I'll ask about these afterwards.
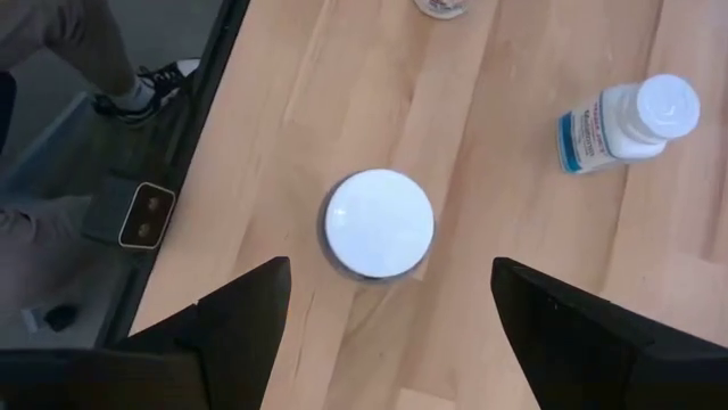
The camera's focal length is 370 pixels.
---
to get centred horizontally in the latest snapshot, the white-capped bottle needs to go left.
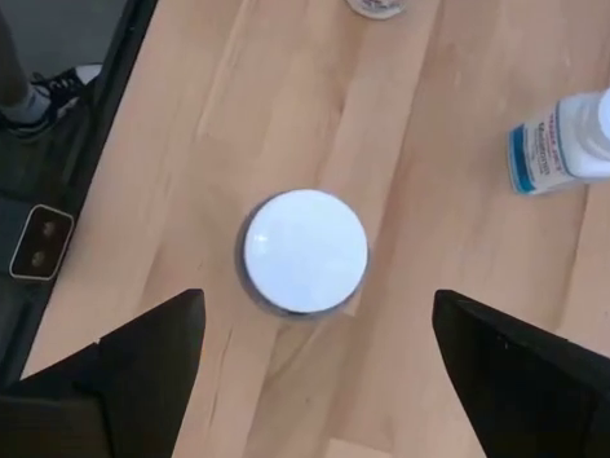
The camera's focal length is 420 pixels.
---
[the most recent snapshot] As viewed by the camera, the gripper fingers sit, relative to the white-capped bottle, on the left.
